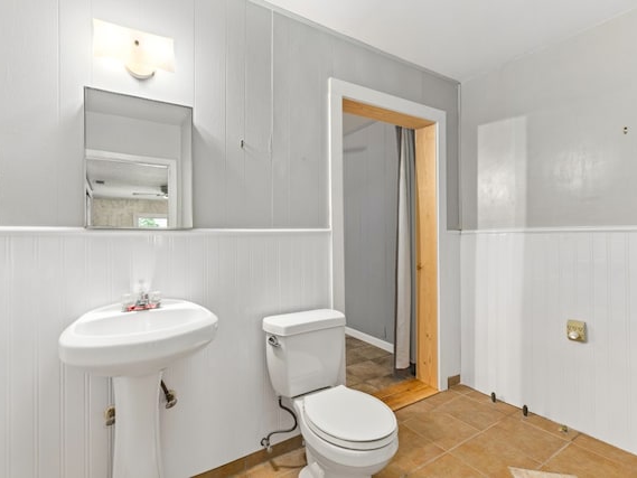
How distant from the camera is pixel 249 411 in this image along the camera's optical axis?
1689 millimetres

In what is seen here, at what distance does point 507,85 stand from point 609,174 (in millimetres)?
883

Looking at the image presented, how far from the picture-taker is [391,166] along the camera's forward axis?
3231 mm

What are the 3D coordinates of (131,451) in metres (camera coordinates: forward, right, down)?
(1.20, -0.68, 0.77)

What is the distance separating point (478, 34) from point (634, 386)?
83.6 inches

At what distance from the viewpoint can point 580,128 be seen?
6.55ft

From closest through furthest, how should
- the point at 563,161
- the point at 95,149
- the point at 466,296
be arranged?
the point at 95,149
the point at 563,161
the point at 466,296

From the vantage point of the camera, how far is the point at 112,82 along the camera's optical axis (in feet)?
4.51

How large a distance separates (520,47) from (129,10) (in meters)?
2.23

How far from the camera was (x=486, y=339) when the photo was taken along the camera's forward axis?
8.05ft

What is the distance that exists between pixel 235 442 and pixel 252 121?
5.28ft

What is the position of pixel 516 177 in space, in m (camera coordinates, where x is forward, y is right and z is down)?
(2.29, 1.32, -0.41)

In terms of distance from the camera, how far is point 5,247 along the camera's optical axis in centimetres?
120

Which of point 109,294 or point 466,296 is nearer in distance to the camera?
point 109,294

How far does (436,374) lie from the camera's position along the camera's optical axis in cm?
251

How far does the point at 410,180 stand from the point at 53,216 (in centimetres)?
234

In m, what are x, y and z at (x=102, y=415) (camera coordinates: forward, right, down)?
(1.35, -0.89, 0.72)

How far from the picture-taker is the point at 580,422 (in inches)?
78.6

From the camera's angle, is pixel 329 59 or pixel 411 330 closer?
pixel 329 59

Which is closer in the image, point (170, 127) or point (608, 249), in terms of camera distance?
point (170, 127)

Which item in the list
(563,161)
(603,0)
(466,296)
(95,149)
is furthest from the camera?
(466,296)

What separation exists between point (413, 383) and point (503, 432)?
0.70 metres

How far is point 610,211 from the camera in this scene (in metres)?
1.90
